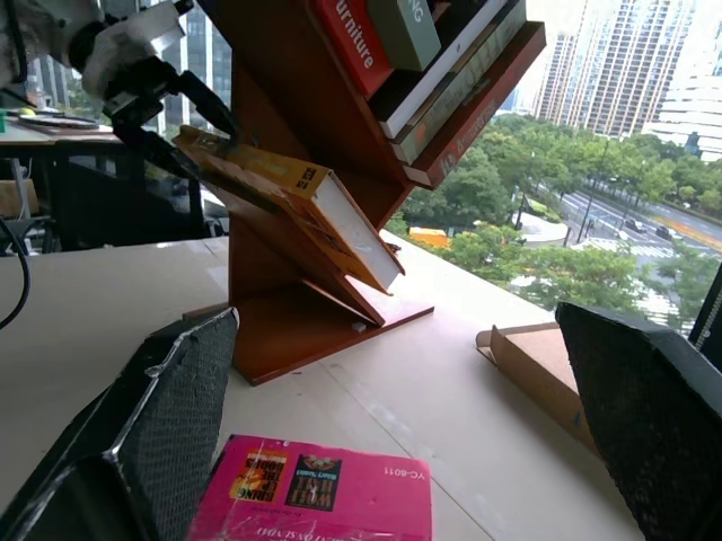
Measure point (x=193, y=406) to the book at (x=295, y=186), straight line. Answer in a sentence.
The real-world distance between point (x=193, y=406) and the book at (x=295, y=186) is approximately 28.0 cm.
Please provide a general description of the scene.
A slanted, reddish-brown wooden rack holding several volumes stands on a table, and a second robotic gripper reaches toward an orange-covered one at the upper left. A bright pink item lies in the foreground between two dark gripper fingers. Trees, a road and tall buildings are visible outside in the background.
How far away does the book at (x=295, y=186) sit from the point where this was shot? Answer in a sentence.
From the viewpoint of this photo, the book at (x=295, y=186) is 34.2 cm away.
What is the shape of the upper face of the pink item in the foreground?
It appears rectangular.
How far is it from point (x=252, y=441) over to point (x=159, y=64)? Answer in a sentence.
The vector from point (x=252, y=441) to point (x=159, y=64) has a length of 31.5 cm.
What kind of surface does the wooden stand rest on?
It rests on a pale, light-coloured tabletop.
